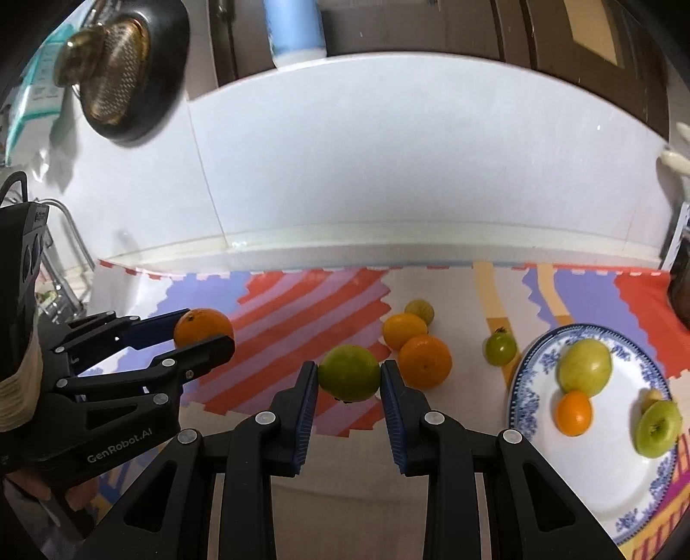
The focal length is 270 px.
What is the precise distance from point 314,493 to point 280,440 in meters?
0.11

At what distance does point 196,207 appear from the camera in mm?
296

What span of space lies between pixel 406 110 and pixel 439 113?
3.1 cm

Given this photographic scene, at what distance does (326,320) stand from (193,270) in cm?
23.1

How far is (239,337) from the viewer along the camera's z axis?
0.26 meters

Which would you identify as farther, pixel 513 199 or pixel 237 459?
pixel 513 199

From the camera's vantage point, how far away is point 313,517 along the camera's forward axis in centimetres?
12.4

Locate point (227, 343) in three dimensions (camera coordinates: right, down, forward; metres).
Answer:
(-0.069, 0.027, 0.139)

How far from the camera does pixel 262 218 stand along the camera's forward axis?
30.0cm

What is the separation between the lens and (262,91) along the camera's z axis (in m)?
0.20

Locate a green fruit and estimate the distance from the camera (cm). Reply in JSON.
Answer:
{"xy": [349, 373], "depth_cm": 10.8}

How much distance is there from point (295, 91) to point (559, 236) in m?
0.34

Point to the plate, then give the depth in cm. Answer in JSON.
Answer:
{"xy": [535, 388], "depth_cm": 16.0}

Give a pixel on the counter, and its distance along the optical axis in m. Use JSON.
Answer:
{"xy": [345, 487], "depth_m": 0.140}

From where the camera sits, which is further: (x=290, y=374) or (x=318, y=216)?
(x=318, y=216)

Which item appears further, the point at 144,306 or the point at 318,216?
the point at 144,306

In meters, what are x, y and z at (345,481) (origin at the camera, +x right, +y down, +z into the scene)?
(-0.002, 0.120, 0.143)

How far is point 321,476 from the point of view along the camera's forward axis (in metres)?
0.15

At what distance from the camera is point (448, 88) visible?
17.9 cm

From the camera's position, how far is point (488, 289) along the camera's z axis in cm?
26.3
